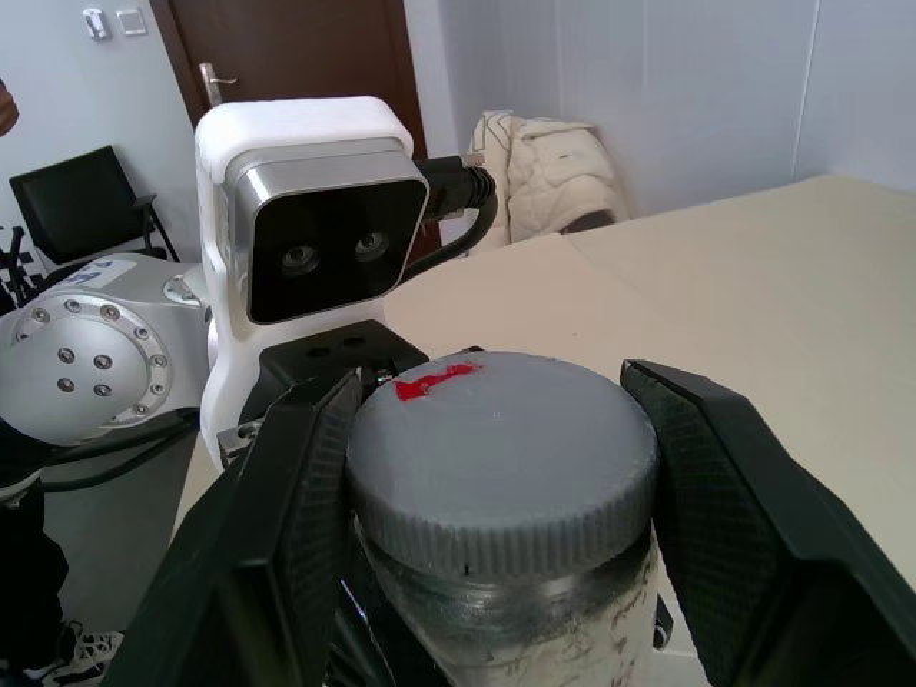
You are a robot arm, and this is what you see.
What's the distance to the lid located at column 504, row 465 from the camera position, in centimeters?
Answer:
That's 7.8 cm.
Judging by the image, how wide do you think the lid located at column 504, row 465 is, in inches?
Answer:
The lid located at column 504, row 465: about 1.7 in.
